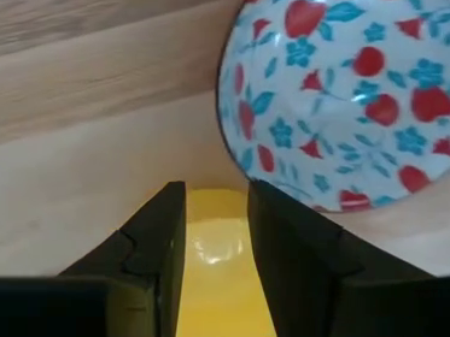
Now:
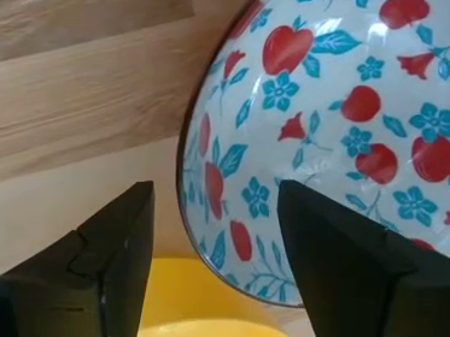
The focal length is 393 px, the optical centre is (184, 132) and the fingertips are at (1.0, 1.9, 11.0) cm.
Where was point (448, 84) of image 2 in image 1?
[437, 42]
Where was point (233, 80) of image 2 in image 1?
[261, 41]
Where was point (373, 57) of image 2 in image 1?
[375, 22]
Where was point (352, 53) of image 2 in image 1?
[359, 20]
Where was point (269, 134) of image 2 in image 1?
[293, 85]
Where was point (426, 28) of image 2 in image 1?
out of view
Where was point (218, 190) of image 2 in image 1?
[250, 122]
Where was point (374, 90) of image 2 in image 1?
[379, 50]
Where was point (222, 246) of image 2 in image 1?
[251, 158]
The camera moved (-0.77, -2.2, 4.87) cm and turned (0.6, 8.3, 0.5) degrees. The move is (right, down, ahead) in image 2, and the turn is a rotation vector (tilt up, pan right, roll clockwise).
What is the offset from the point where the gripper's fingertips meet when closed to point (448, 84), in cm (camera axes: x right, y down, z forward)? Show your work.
Match in image 1: (437, 42)
Lens distortion: small
Without the rotation = (437, 42) rotated by (-0.6, -8.3, -0.5) degrees = (362, 51)
Shift in x = 362 - 448 = -86 px
Pixels from centre = 362 - 184 = 178 px
Depth = (focal length · move right - pixels from centre · move ahead) / shift = (393 · (-0.77) - 178 · 4.87) / (-86) = (-302.61 - 866.86) / (-86) = -1169.47 / (-86) = 13.6 cm
Right of the camera ≈ 9.3 cm
Down from the camera ≈ -1.7 cm
From the fingertips = (right, down, depth) - fingertips = (9.3, -1.7, 13.6) - (1.0, 1.9, 11.0) = (8.3, -3.6, 2.6) cm
Between the fingers? no
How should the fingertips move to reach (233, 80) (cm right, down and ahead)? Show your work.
Match in image 1: (261, 41)
Lens distortion: small
Without the rotation = (261, 41) rotated by (-0.6, -8.3, -0.5) degrees = (202, 46)
Shift in y = 46 - 80 = -34 px
Pixels from centre = 46 - 132 = -86 px
Depth = (focal length · move down - pixels from centre · move ahead) / shift = (393 · (-2.2) - (-86) · 4.87) / (-34) = (-864.6 - (-418.82)) / (-34) = -445.78 / (-34) = 13.1 cm
Right of the camera = (x - centre x) · depth / focal length = (233 - 184) · 13.1 / 393 = 1.6 cm
Down from the camera = (y - centre y) · depth / focal length = (80 - 132) · 13.1 / 393 = -1.7 cm
From the fingertips = (right, down, depth) - fingertips = (1.6, -1.7, 13.1) - (1.0, 1.9, 11.0) = (0.6, -3.6, 2.1) cm
Between the fingers? no
